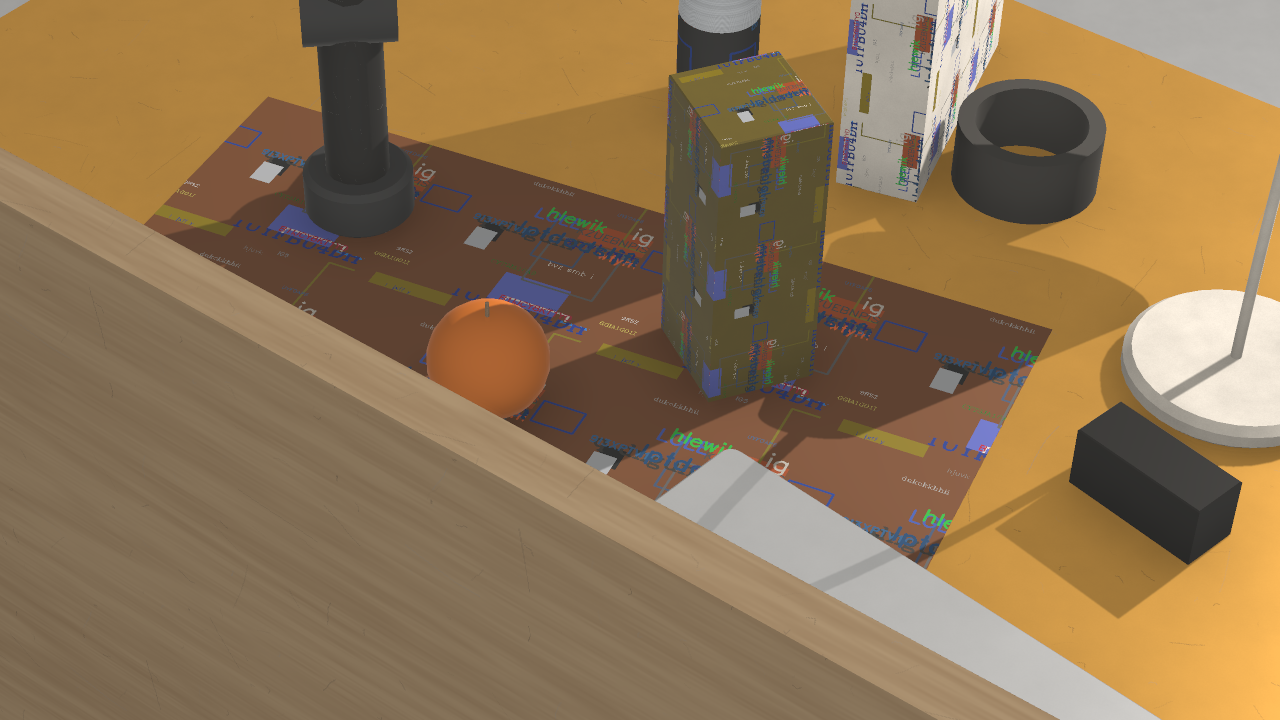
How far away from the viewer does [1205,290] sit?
5.528ft

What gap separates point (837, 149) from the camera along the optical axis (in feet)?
5.969

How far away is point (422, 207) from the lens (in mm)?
1762

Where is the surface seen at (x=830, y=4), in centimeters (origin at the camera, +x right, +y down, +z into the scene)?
(14.0, -26.1, 195.2)

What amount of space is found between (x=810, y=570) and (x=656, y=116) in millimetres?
456

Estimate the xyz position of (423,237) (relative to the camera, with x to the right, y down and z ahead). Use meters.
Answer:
(-0.142, -0.080, 1.738)

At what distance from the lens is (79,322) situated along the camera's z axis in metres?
0.873

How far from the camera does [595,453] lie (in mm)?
1587

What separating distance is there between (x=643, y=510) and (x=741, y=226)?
788 mm

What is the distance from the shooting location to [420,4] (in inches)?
76.46

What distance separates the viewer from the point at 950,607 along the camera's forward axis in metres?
1.481

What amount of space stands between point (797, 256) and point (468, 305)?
0.650 feet

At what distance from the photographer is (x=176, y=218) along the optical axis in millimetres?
1748

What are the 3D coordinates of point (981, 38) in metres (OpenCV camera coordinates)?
(0.237, -0.223, 1.847)

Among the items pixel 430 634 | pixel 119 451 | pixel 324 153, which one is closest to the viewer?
pixel 430 634

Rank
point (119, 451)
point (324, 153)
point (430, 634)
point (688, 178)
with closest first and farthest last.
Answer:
point (430, 634), point (119, 451), point (688, 178), point (324, 153)

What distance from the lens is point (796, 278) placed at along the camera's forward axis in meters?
1.583

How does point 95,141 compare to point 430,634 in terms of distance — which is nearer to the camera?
point 430,634

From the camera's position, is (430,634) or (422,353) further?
(422,353)

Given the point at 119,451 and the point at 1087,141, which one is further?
the point at 1087,141

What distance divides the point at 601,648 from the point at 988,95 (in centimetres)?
106.5

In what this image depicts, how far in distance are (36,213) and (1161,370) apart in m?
0.926

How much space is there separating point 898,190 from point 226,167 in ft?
1.482
